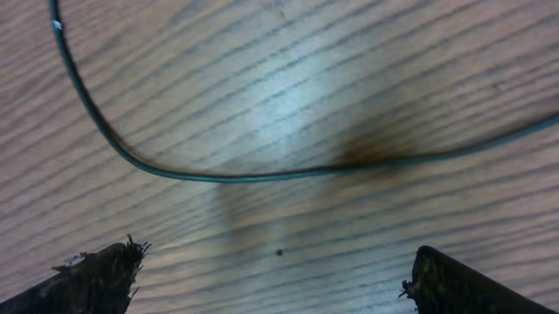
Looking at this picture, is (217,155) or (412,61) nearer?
(412,61)

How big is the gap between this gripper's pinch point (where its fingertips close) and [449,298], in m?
0.051

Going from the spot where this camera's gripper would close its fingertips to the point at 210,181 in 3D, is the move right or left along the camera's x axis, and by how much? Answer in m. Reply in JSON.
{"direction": "left", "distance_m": 0.035}

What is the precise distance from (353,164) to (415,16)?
7.2 centimetres

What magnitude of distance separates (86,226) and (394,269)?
176mm

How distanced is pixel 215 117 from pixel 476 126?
0.408 ft

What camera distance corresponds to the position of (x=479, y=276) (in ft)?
0.233

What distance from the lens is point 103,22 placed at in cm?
15.1

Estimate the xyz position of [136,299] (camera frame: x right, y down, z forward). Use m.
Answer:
(-0.085, 0.087, 0.170)

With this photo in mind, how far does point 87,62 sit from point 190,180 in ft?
0.286

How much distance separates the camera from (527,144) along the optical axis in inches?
4.91

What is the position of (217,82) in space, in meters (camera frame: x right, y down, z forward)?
(-0.031, -0.037, 0.145)

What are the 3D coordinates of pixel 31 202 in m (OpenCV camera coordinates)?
(-0.152, 0.029, 0.174)

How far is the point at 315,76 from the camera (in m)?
0.137

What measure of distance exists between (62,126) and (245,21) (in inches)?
4.81

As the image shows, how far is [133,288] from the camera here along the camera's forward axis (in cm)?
16.9

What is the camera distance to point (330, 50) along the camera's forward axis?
13.4 cm

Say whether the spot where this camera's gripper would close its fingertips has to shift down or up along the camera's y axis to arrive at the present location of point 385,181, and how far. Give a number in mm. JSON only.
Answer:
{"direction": "up", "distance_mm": 22}

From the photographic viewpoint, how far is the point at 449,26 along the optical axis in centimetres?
12.4

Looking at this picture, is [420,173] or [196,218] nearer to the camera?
[420,173]

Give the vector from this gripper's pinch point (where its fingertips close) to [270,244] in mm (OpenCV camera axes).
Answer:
(-3, 13, 56)

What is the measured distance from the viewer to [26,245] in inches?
7.02

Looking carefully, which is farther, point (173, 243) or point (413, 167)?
point (173, 243)

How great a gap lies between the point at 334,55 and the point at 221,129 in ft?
0.219

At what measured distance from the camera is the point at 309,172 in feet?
0.468
